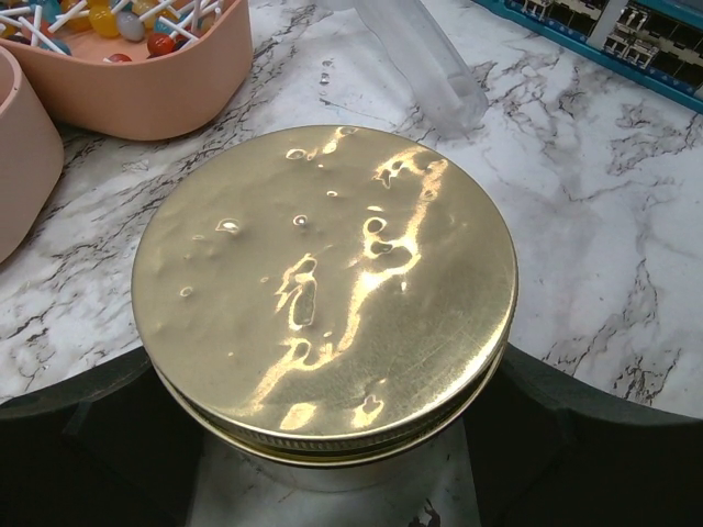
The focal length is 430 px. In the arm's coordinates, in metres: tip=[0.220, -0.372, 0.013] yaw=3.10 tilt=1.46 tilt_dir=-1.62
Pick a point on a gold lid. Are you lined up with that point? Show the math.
Gold lid: pixel (325, 277)
Where the gripper would land, going straight down: (335, 323)
Error right in the image: about -0.004 m
Error up in the image: about -0.018 m (measured parallel to the ground, though from here the point appears above the landing spot)
Image right, in the arm's axes = (cos(yaw), sin(yaw)) = (cos(3.10), sin(3.10)) = (-0.999, 0.042)
Image up, in the arm's axes = (-sin(yaw), cos(yaw)) = (-0.042, -0.999)
Move = error right * image right + error up * image up = -0.004 * (-0.999, 0.042) + (-0.018) * (-0.042, -0.999) = (0.005, 0.018) m
Target = tip + move = (0.220, -0.372) + (0.005, 0.018) = (0.225, -0.354) m
Distance to move = sqrt(0.005^2 + 0.018^2) = 0.019 m
Lined up (within 0.02 m)? 0.019 < 0.02, so yes
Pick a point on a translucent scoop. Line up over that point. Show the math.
Translucent scoop: pixel (450, 96)
Where the gripper would land, going straight down: (335, 323)
Error right in the image: about 0.051 m
Error up in the image: about 0.115 m
Image right, in the arm's axes = (cos(yaw), sin(yaw)) = (cos(3.10), sin(3.10)) = (-0.999, 0.042)
Image up, in the arm's axes = (-sin(yaw), cos(yaw)) = (-0.042, -0.999)
Move = error right * image right + error up * image up = 0.051 * (-0.999, 0.042) + 0.115 * (-0.042, -0.999) = (-0.056, -0.113) m
Target = tip + move = (0.220, -0.372) + (-0.056, -0.113) = (0.164, -0.485) m
Distance to move = sqrt((-0.056)^2 + (-0.113)^2) = 0.126 m
Lined up to begin with (within 0.02 m)? 0.126 >= 0.02, so no
